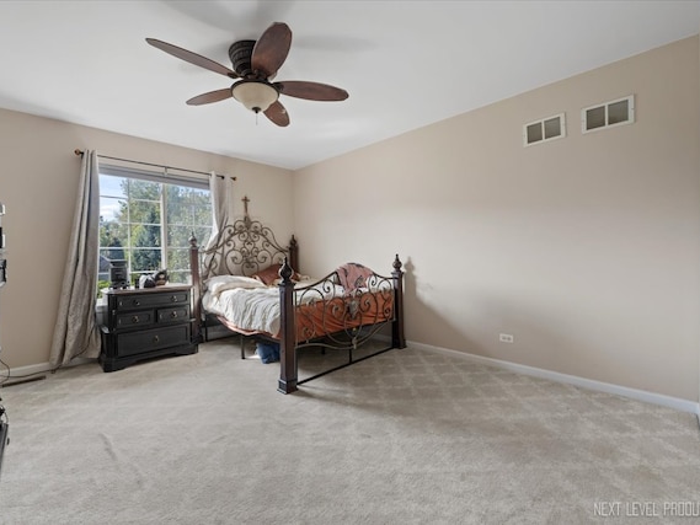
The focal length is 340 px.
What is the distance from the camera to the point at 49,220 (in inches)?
132

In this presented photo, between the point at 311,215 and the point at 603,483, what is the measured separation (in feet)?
14.3

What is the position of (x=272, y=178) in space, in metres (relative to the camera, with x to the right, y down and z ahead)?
(-1.21, -1.31, 5.20)

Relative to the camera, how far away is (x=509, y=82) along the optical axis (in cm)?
288

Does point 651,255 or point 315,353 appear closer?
point 651,255

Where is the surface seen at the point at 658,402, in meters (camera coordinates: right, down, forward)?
(2.22, 1.01, 2.45)

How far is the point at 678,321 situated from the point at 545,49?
7.03 ft

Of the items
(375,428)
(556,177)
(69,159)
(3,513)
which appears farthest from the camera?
(69,159)

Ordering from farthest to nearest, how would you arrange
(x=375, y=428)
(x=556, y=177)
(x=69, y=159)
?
(x=69, y=159)
(x=556, y=177)
(x=375, y=428)

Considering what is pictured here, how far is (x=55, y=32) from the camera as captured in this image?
6.86 ft

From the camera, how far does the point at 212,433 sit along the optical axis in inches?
84.3

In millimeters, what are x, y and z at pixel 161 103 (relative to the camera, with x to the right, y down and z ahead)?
(-1751, -1475, 3080)

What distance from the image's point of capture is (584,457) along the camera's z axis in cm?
184

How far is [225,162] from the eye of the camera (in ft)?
15.3

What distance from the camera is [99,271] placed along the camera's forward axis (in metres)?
3.65

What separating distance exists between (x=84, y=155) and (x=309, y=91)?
107 inches

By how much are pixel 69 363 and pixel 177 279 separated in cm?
140

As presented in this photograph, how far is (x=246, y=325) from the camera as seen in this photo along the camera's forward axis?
3.26 m

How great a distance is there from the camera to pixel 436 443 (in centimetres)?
200

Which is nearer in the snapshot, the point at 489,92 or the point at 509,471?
the point at 509,471

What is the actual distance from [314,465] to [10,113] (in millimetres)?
4139

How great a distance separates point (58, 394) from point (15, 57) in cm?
258

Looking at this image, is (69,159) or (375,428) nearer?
(375,428)
